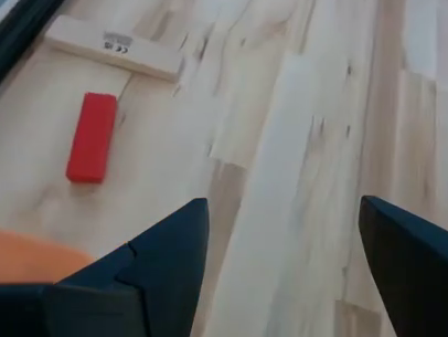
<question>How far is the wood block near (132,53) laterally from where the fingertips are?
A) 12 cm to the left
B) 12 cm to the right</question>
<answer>A)</answer>
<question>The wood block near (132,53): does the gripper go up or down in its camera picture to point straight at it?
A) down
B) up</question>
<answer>B)</answer>
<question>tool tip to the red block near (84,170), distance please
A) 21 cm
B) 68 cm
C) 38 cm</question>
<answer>A)</answer>
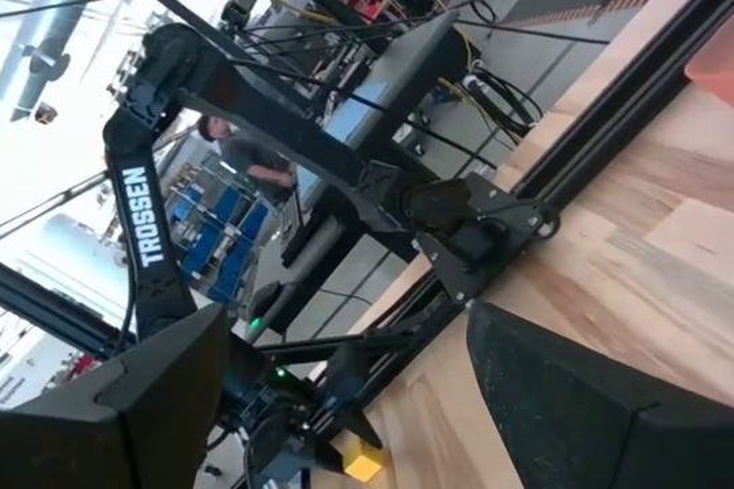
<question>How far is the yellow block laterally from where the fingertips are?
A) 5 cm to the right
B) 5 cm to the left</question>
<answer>A)</answer>
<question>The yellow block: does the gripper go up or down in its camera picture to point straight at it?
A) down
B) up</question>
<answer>A)</answer>
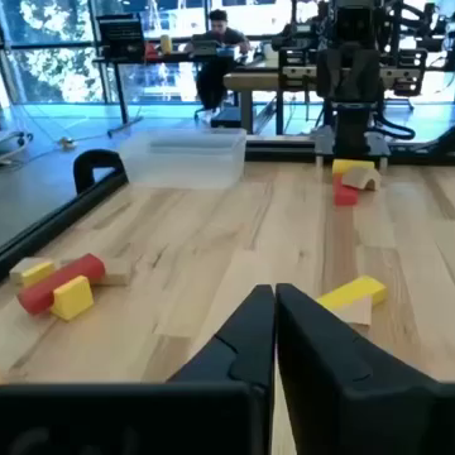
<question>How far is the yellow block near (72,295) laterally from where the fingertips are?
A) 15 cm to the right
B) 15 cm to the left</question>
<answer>B)</answer>
